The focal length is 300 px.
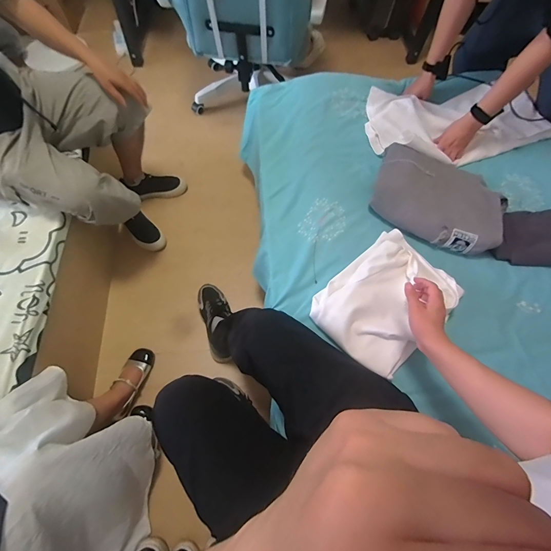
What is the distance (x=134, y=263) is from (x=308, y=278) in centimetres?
81.3

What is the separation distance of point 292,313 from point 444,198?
52.9 centimetres

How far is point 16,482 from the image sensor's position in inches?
20.64

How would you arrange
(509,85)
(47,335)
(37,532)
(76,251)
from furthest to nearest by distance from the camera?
(76,251)
(47,335)
(509,85)
(37,532)

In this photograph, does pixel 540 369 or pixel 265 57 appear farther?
pixel 265 57

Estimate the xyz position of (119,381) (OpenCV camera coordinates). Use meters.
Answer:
(-0.498, 0.338, 0.966)

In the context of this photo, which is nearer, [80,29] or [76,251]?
[76,251]

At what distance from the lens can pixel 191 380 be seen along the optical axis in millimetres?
597

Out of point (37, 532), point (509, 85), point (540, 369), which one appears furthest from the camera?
point (509, 85)

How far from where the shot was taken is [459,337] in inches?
30.36

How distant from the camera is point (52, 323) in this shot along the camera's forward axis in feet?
3.407

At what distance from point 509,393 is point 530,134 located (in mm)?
1058

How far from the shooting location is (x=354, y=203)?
896 mm

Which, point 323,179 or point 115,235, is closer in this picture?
point 323,179

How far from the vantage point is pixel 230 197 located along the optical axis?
1.378m

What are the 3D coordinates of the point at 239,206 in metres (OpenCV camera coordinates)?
(-0.162, -0.309, 1.359)

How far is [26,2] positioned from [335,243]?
3.513ft

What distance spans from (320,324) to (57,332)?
911 millimetres

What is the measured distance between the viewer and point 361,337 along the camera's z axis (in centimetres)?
70.7

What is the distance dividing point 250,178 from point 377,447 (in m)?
1.459

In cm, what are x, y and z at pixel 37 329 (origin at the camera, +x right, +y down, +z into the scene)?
(-60.2, 13.7, 76.6)

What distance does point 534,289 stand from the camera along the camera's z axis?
0.832m

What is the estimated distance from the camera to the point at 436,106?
112.8cm
